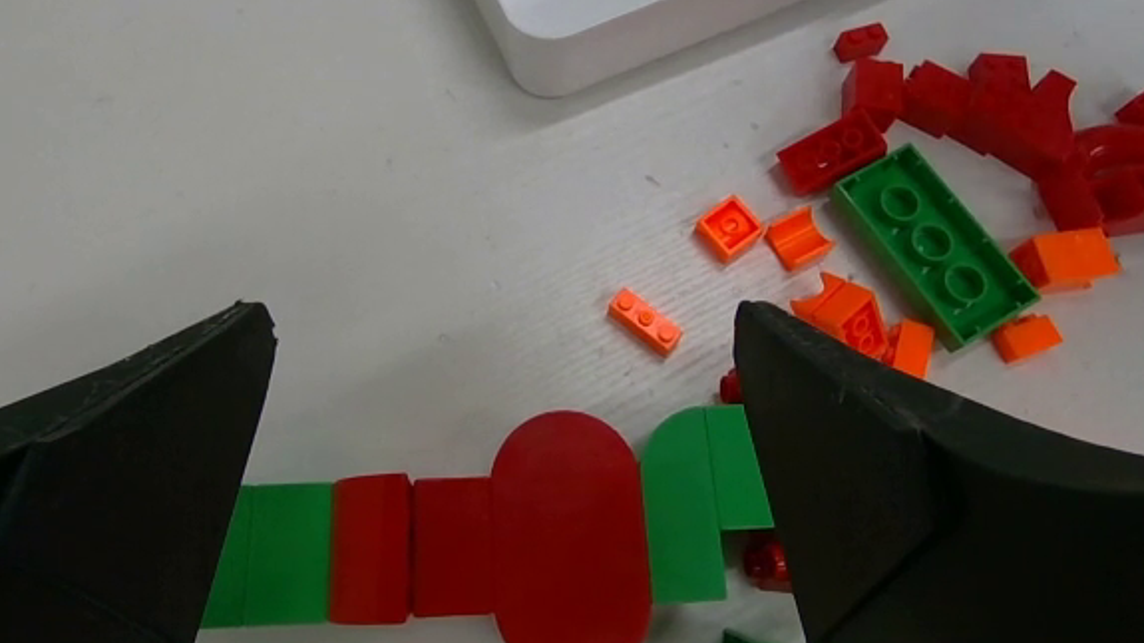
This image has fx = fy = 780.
Planning a pinch grasp on the green lego at <683, 526>: how wide is it? (in centimetres) Return JSON.
=> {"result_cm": 1.8}
Measure longest side of the green lego at <683, 526>. (in centimetres) Return JSON.
=> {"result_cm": 4.4}
What is the Euclidean distance between the green brick at <965, 283> and the green lego at <683, 526>? (in centimetres) Return JSON.
=> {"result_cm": 12.8}
please estimate depth for the green lego at <683, 526>
(in centimetres) Return JSON.
=> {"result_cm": 19.5}
What's the z-distance of the green brick at <965, 283> from the camera? (in centimetres) Return JSON.
=> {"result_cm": 24.8}
